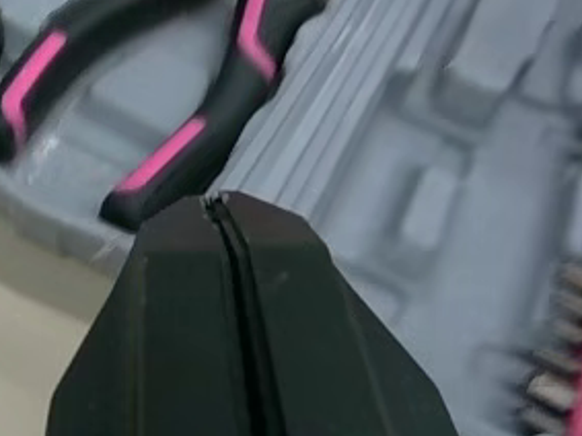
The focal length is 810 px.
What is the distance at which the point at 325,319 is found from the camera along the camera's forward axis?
0.07 m

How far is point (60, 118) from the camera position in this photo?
0.18m

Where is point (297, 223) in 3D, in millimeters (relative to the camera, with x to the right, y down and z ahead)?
(0, 1, 85)

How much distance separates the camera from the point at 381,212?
190mm

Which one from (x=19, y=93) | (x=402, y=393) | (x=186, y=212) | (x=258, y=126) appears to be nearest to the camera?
(x=402, y=393)

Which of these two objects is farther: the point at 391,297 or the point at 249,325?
the point at 391,297

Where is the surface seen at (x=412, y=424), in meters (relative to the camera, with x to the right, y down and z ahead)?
(0.009, 0.016, 0.066)

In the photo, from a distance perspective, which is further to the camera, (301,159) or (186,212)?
(301,159)

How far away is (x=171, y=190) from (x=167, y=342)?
0.353 ft

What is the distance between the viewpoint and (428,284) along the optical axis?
18.4cm

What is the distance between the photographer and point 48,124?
7.13 inches

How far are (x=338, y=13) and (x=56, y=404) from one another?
17.1 cm

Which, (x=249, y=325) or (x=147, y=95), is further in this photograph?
(x=147, y=95)

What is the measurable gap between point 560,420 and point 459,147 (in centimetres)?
7.0

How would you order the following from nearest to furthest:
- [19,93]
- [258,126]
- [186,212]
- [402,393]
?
1. [402,393]
2. [186,212]
3. [19,93]
4. [258,126]

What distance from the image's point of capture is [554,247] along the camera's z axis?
0.651 feet

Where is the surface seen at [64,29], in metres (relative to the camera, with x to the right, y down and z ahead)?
(-0.054, -0.045, 0.186)

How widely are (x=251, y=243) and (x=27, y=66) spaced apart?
11.7 centimetres

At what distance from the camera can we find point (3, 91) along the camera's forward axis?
16.9 centimetres

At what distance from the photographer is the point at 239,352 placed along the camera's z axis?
6.7cm

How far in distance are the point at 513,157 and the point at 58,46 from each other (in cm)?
11.6

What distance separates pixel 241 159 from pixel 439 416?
119 mm

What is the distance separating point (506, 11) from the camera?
23.9 cm
